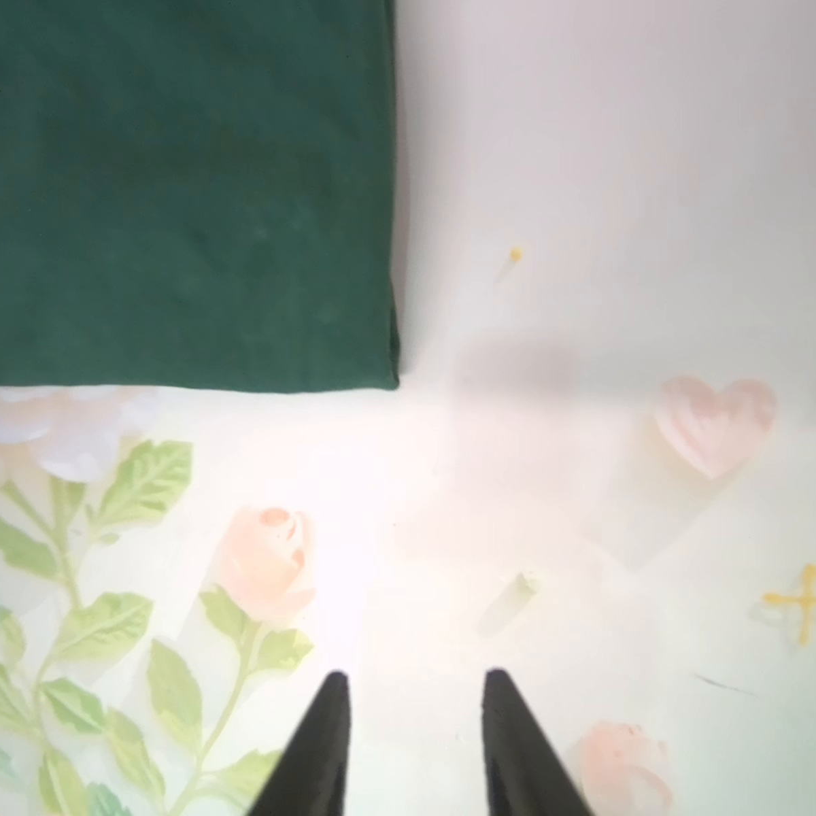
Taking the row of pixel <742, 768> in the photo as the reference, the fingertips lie above it.
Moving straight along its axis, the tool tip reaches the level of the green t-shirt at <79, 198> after 136 millimeters.
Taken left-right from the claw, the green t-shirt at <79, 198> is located 136 millimeters to the left.
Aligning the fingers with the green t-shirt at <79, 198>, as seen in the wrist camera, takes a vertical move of 82 millimeters up.
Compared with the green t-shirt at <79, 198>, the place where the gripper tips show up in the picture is lower.
